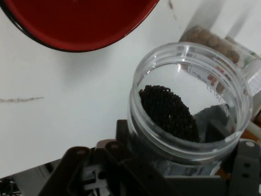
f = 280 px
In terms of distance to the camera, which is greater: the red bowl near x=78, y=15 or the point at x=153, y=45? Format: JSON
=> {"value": "point at x=153, y=45"}
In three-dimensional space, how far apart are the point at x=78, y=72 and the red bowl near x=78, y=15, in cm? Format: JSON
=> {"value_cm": 10.1}
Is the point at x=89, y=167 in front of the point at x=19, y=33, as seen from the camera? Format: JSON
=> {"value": true}
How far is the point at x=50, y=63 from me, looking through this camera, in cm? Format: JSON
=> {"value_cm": 29.7}
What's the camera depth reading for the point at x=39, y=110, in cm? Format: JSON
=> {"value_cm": 32.9}
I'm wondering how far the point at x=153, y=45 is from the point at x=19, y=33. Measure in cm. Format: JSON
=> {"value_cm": 18.8}
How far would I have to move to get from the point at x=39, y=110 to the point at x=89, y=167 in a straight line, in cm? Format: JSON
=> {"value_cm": 21.5}
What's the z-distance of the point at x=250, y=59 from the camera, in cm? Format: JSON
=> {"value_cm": 37.0}
